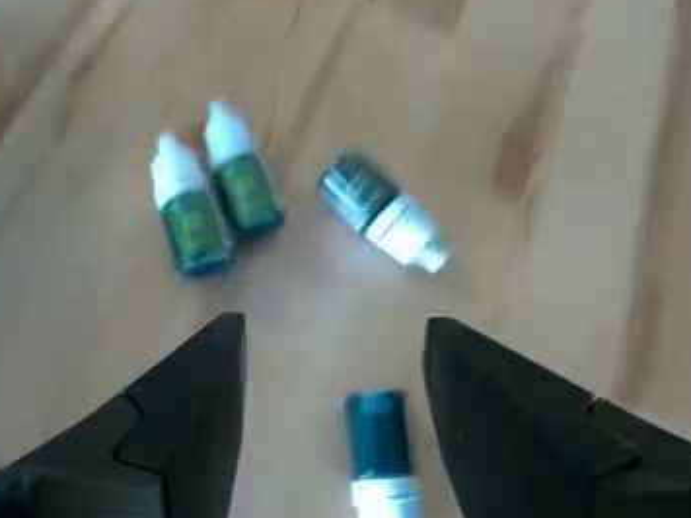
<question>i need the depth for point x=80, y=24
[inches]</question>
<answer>Estimated at 9.1 inches.</answer>
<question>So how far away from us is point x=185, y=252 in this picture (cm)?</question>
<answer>That's 18.9 centimetres.</answer>
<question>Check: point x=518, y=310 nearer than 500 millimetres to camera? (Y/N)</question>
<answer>Y</answer>
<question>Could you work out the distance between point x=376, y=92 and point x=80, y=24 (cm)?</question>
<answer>11.7 centimetres or so.</answer>
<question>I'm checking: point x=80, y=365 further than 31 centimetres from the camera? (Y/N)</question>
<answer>N</answer>
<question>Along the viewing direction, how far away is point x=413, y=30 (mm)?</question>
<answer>It's 262 millimetres away.</answer>
